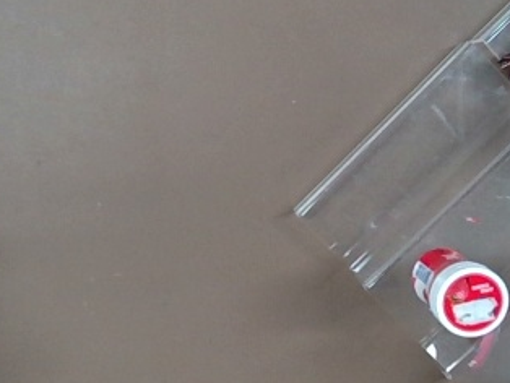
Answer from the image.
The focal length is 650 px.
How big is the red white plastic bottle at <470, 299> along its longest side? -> 71 mm.
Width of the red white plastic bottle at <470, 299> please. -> 45 mm.
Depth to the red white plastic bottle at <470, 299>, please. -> 422 mm.
